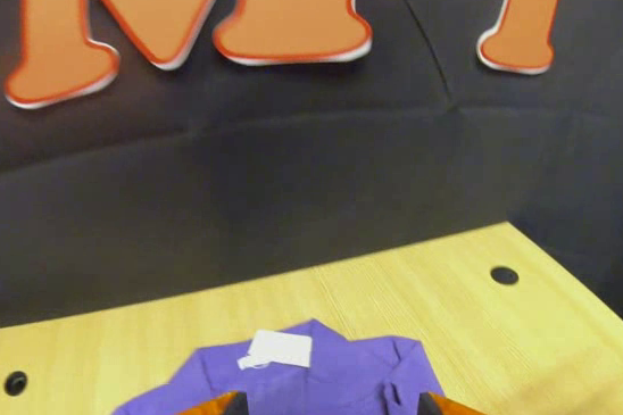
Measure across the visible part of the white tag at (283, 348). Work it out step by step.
True size ≈ 9.4 cm
Opposite edges: (247, 350), (312, 348)
Apparent size = sqrt((312 - 247)^2 + (350 - 348)^2) = 65 px
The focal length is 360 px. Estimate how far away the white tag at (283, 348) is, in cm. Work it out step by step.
Distance from the camera = focal length * true size / apparent size = 360 * 9.4 / 65 = 52.1 cm
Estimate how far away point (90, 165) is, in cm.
33.9
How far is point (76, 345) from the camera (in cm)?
48.4
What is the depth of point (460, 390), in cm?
44.4
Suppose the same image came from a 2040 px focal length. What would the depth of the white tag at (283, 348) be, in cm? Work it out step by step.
Distance from the camera = focal length * true size / apparent size = 2040 * 9.4 / 65 = 295.0 cm
